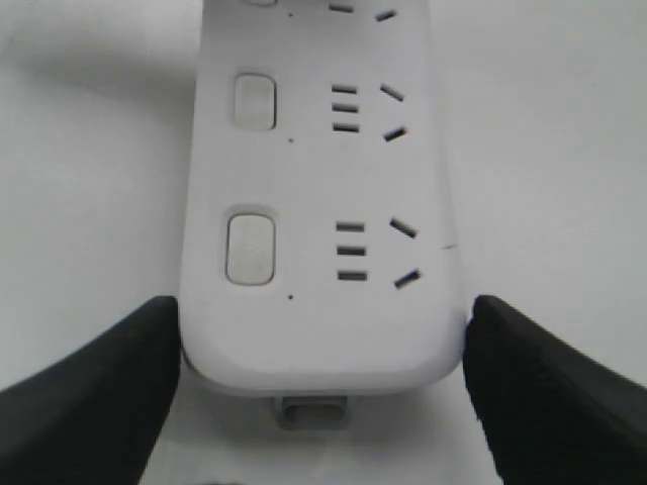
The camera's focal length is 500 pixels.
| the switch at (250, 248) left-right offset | 1.7 cm left |
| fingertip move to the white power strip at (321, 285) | 0.2 cm left, then 2.1 cm up, then 0.6 cm back |
